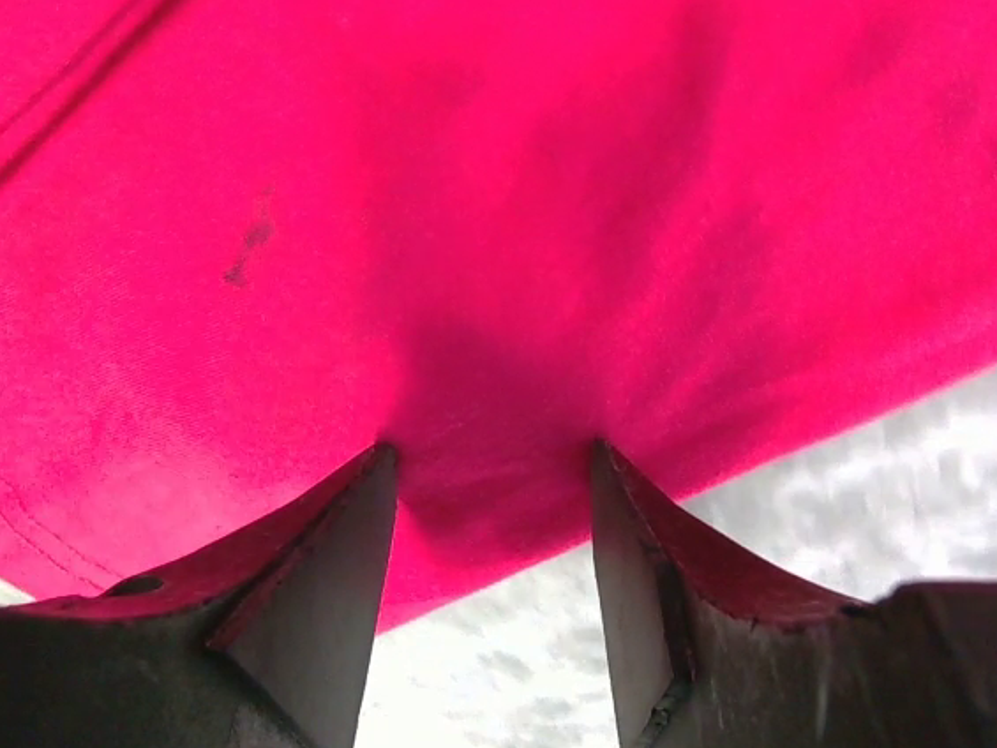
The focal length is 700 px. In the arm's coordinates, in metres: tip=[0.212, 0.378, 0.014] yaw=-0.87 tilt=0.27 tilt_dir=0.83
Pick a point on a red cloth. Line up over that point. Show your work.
Red cloth: at (279, 210)
Where the gripper would land: (490, 459)
Gap right in the image ~ -0.037 m
Gap up in the image ~ 0.054 m
Image right, in the arm's axes = (cos(yaw), sin(yaw)) = (cos(-0.87), sin(-0.87)) = (0.645, -0.764)
Image up, in the arm's axes = (-sin(yaw), cos(yaw)) = (0.764, 0.645)
Move = gap right * image right + gap up * image up = -0.037 * (0.645, -0.764) + 0.054 * (0.764, 0.645) = (0.017, 0.063) m
New position = tip + move = (0.212, 0.378) + (0.017, 0.063) = (0.229, 0.441) m
Length of the move = sqrt(0.017**2 + 0.063**2) = 0.065 m
Lined up before moving (within 0.02 m)? 0.065 >= 0.02, so no
